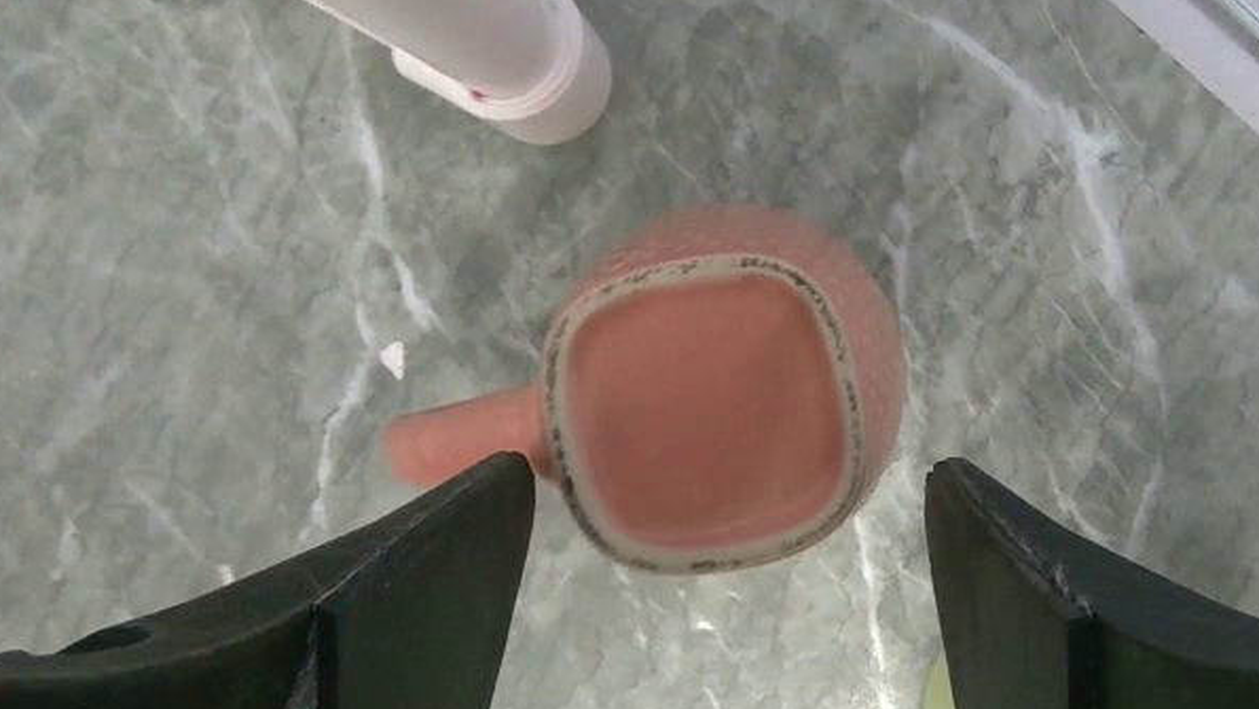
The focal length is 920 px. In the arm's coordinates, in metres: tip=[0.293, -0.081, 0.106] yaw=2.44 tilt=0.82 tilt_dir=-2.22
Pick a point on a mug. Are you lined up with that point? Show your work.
Mug: pixel (705, 417)
Going straight down, the gripper lands at: (728, 475)
Offset right in the image: about -0.003 m
Offset up in the image: about 0.009 m
Image right, in the arm's axes = (cos(yaw), sin(yaw)) = (cos(2.44), sin(2.44)) = (-0.764, 0.645)
Image up, in the arm's axes = (-sin(yaw), cos(yaw)) = (-0.645, -0.764)
Move = offset right * image right + offset up * image up = -0.003 * (-0.764, 0.645) + 0.009 * (-0.645, -0.764) = (-0.004, -0.009) m
Goal = tip + move = (0.293, -0.081) + (-0.004, -0.009) = (0.289, -0.090) m
Length of the move = sqrt((-0.004)^2 + (-0.009)^2) = 0.010 m
Lined up (within 0.02 m)? 0.010 < 0.02, so yes
